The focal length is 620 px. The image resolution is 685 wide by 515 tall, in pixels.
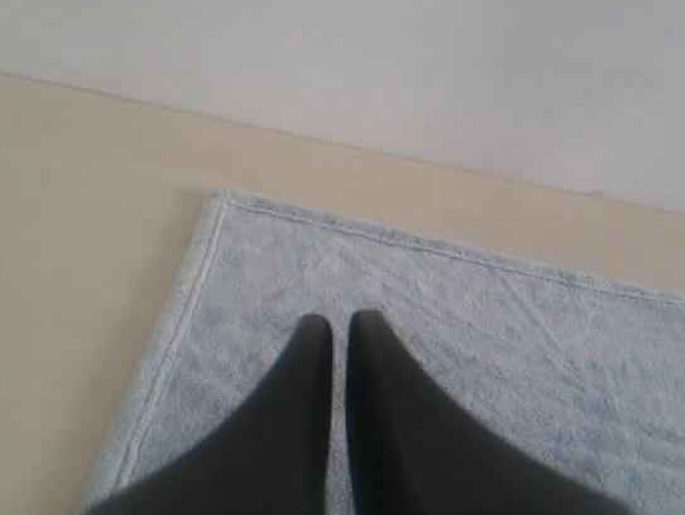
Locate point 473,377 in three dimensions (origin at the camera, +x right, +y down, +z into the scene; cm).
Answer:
(10.2, 9.3, 49.0)

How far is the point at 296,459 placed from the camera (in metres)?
0.068

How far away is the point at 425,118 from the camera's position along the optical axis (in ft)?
2.183

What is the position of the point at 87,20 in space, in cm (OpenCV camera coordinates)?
(-25.0, -23.2, 59.7)

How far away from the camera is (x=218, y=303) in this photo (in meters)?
0.488

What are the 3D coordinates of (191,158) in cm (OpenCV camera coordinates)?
(-15.1, -9.9, 61.3)

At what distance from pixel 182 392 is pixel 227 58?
13.88 inches

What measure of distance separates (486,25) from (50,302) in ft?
1.489

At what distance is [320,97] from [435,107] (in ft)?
0.407

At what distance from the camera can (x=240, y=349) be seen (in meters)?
0.461

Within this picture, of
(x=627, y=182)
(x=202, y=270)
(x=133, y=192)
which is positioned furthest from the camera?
(x=627, y=182)

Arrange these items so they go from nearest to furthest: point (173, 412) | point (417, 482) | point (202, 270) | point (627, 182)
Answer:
1. point (417, 482)
2. point (173, 412)
3. point (202, 270)
4. point (627, 182)

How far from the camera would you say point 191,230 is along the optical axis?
54.0 cm

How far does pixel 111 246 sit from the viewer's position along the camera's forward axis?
506mm

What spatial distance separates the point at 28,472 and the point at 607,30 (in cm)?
59.5

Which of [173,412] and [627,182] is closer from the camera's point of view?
[173,412]

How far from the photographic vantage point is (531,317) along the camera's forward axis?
0.554 m

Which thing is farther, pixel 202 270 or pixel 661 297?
pixel 661 297

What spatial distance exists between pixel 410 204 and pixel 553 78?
0.193m

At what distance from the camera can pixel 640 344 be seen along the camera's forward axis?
0.560 metres

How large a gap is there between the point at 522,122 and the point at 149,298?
42.9cm

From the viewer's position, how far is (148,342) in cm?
44.9

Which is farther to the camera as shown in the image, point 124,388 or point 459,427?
point 124,388
